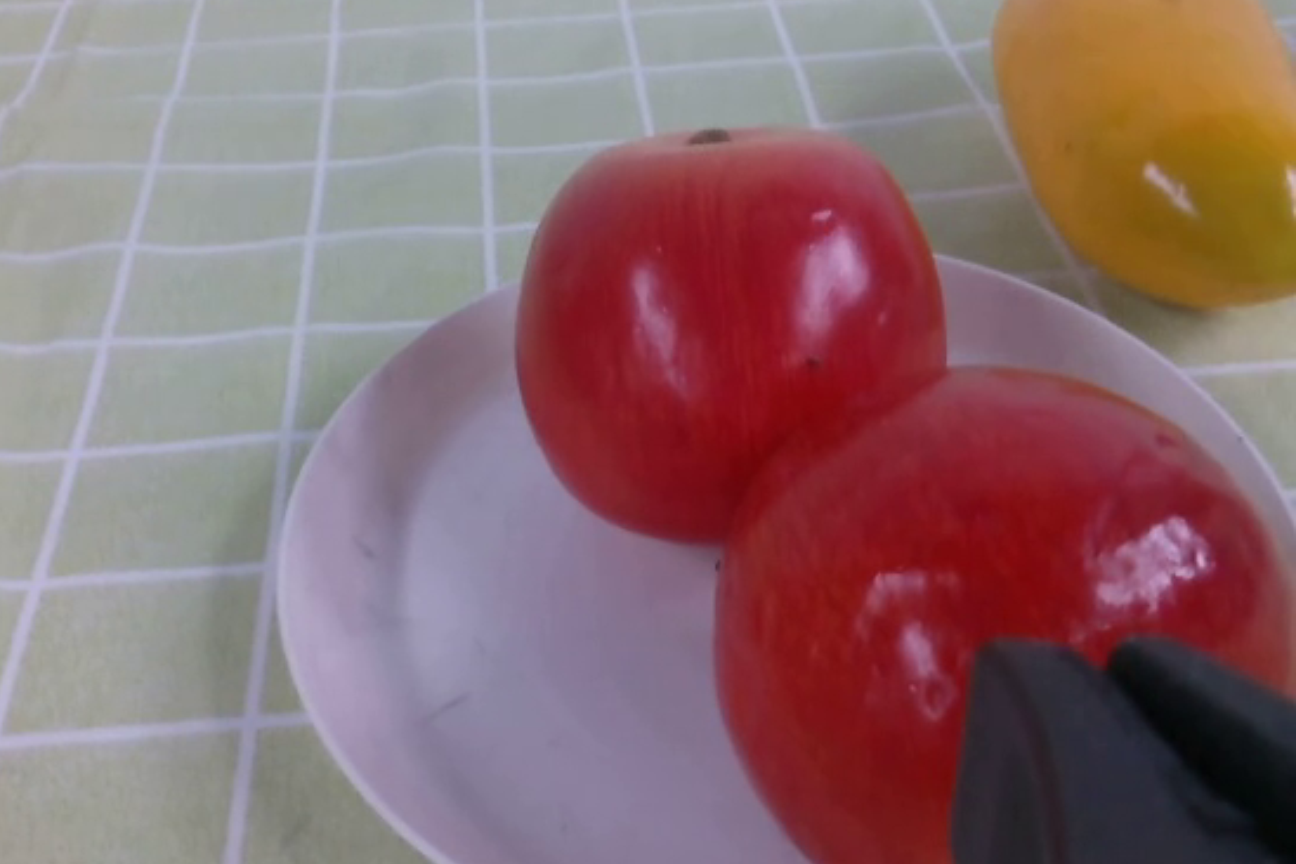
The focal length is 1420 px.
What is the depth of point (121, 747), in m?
0.26
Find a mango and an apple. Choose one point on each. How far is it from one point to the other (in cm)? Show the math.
Mango: pixel (1141, 64), depth ≈ 31.7 cm
Apple: pixel (732, 284), depth ≈ 23.0 cm
Offset in the image plane ≈ 11.7 cm
Depth offset = 31.7 - 23.0 = 8.7 cm
Distance = √(offset in the image plane² + depth offset²) = √(11.7² + 8.7²) = 14.6 cm
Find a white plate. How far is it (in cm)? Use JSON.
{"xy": [501, 650], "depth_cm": 27.2}
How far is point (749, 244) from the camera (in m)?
0.23
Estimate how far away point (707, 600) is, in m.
0.28
